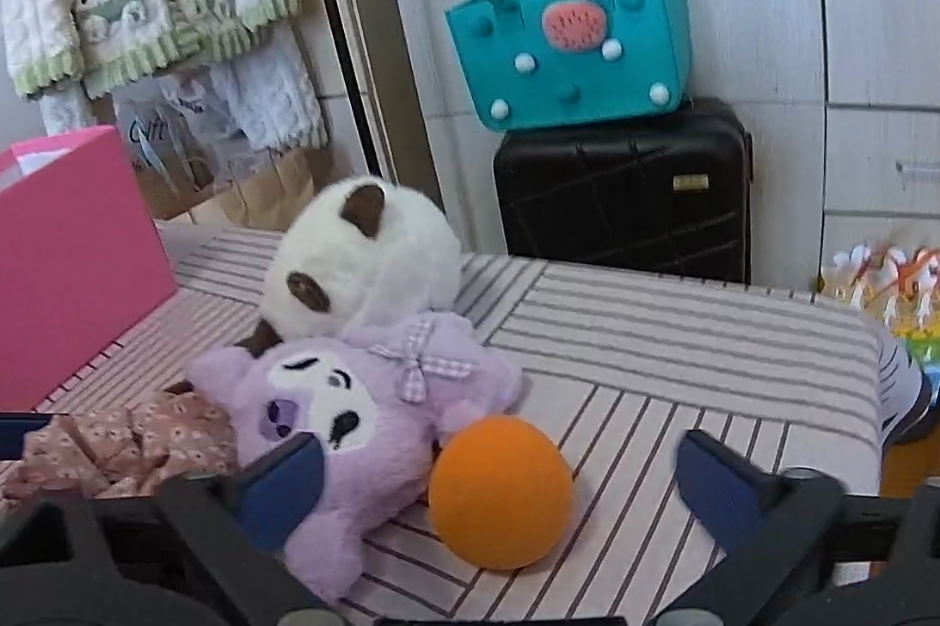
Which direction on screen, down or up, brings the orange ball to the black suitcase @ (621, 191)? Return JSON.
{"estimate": "up"}
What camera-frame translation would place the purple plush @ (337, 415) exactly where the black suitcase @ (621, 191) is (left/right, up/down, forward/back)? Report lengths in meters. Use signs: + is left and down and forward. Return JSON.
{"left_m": -0.212, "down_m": -0.178, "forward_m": 0.649}
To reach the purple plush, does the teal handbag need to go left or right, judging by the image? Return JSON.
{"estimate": "left"}
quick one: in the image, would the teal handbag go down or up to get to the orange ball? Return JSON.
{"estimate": "down"}
